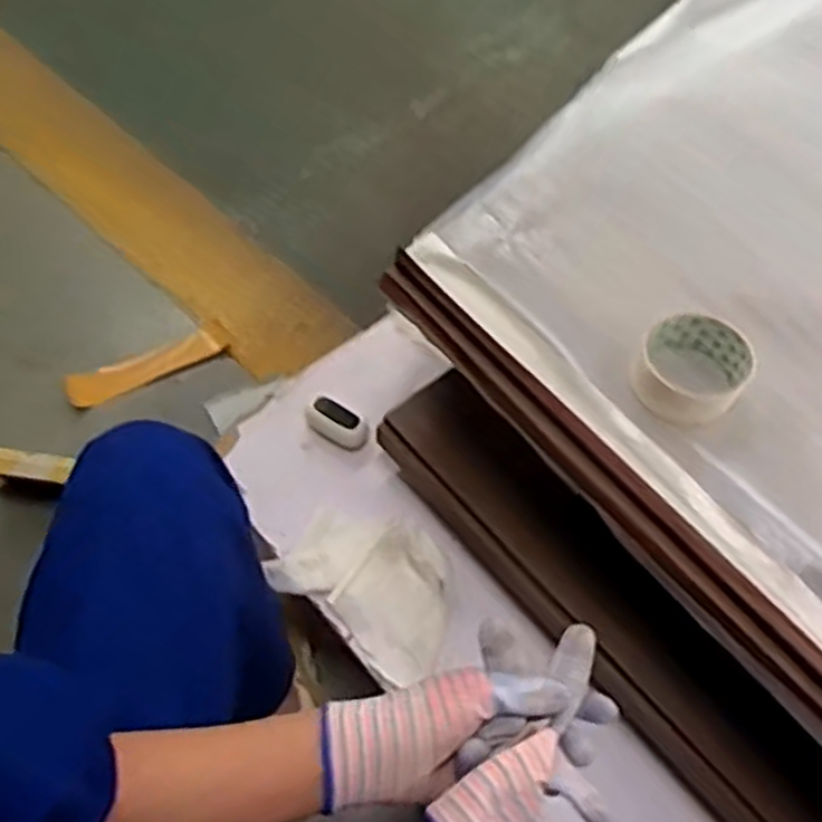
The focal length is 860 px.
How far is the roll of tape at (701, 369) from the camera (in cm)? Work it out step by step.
Endpoints: (632, 369), (755, 369)
True span ≈ 9.6 cm
Apparent span = 755 − 632 = 123 px
Distance from the camera = focal length × true span ÷ apparent span = 860 × 9.6 ÷ 123 = 67.1 cm
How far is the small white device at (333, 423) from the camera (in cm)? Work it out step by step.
Endpoints: (308, 405), (366, 442)
True span ≈ 7.4 cm
Apparent span = √((366 − 308)² + (442 − 405)²) = 69 px
Distance from the camera = focal length × true span ÷ apparent span = 860 × 7.4 ÷ 69 = 92.2 cm
